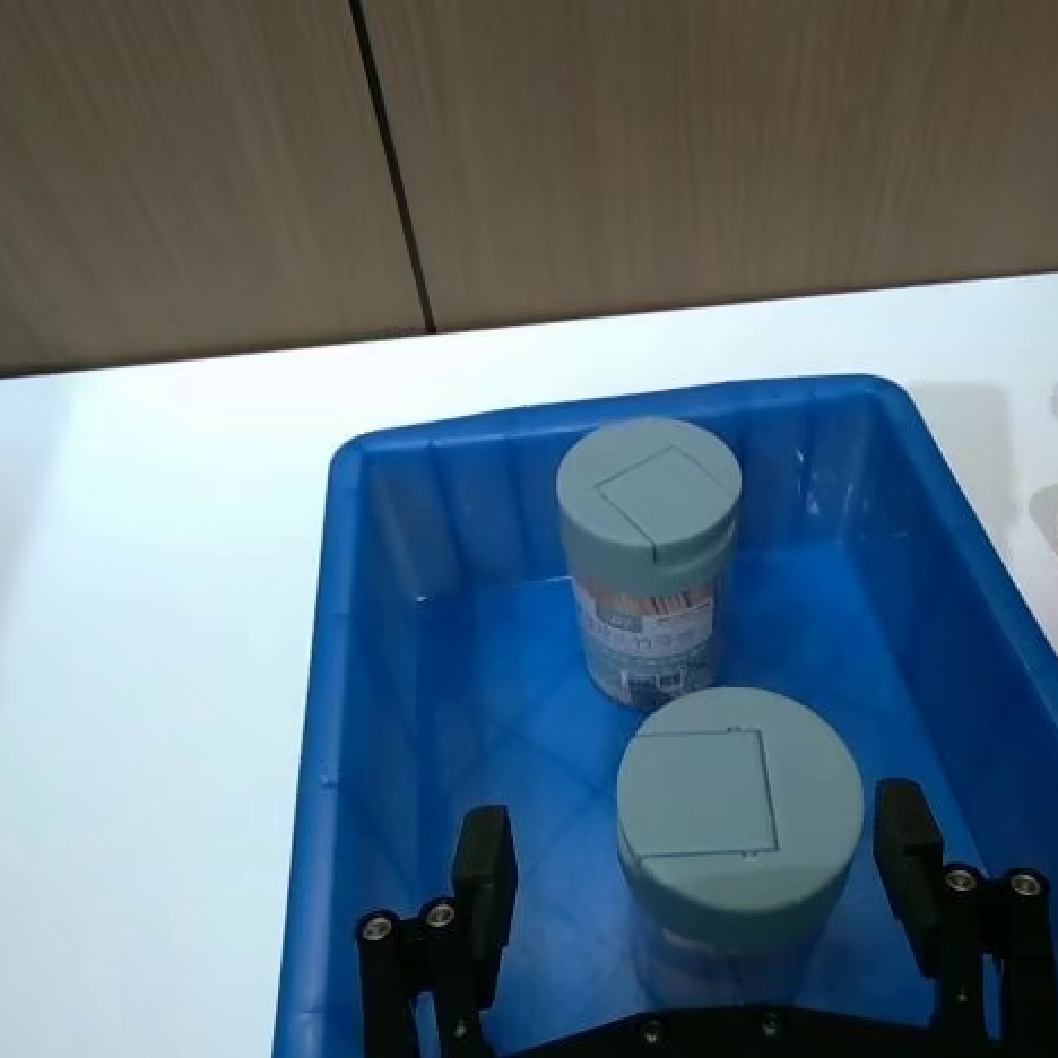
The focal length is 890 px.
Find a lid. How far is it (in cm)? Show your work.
Location: (740, 792)
Endpoints: (740, 688), (740, 950)
Span in the image = 950 - 688 = 262 px
Real span: about 4.9 cm
Depth = focal length * real span / span in the image = 890 * 4.9 / 262 = 16.6 cm
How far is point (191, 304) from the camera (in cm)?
38.3
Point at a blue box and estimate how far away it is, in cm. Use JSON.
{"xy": [876, 609], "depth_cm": 30.0}
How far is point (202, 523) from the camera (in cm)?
33.4
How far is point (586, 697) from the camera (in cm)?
27.8
